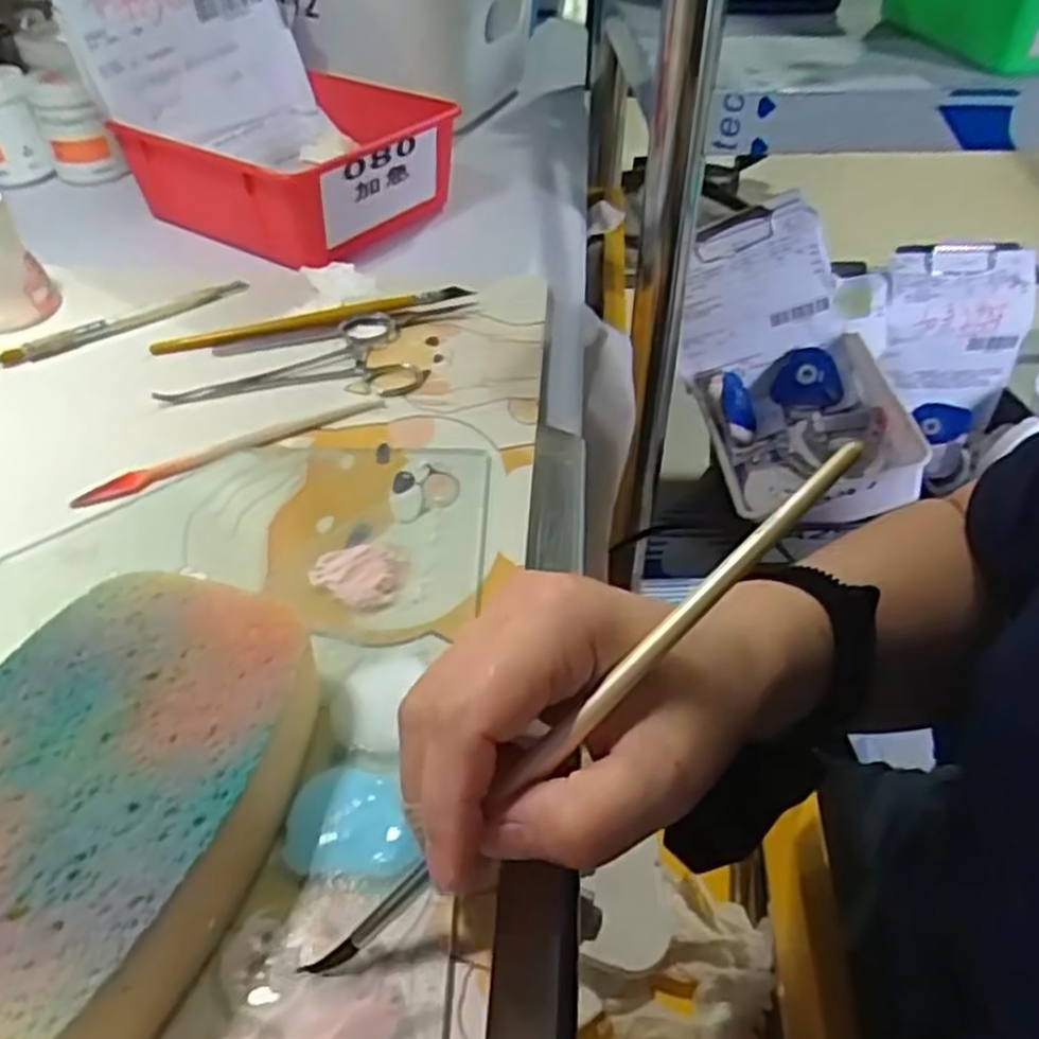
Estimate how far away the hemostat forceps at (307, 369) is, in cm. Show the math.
Opposite edges: (152, 393), (425, 382)
Real span parallel to the image plane ≈ 13.6 cm
Apparent span = √((425 − 152)² + (393 − 382)²) = 273 px
Focal length ≈ 850 px
Distance from the camera = focal length × real span / apparent span = 850 × 13.6 / 273 = 42.3 cm
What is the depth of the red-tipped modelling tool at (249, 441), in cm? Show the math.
Opposite edges: (70, 506), (375, 399)
Real span parallel to the image plane ≈ 14.4 cm
Apparent span = √((375 − 70)² + (506 − 399)²) = 323 px
Distance from the camera = focal length × real span / apparent span = 850 × 14.4 / 323 = 37.9 cm
